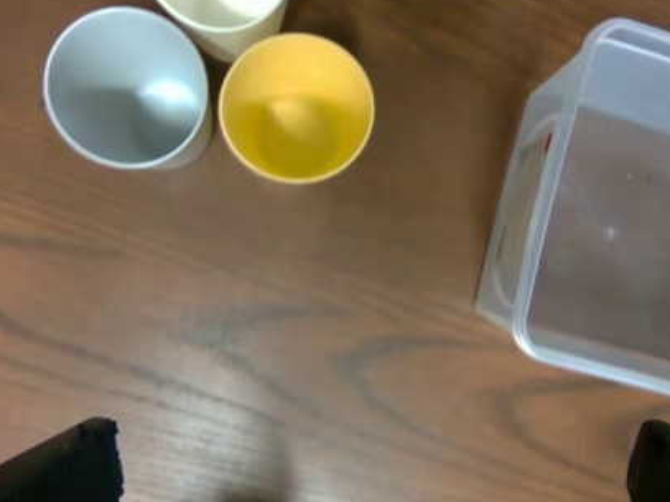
closest to lens, pixel [491, 232] or pixel [183, 66]: Pixel [183, 66]
pixel [405, 219] distance from viewpoint: 0.359 m
pixel [124, 178] distance to camera: 0.344 m
pixel [491, 232]–pixel [336, 422] distance: 0.166 m
pixel [336, 422] depth estimate: 0.357 m
viewer distance to pixel [410, 13]: 0.357 m
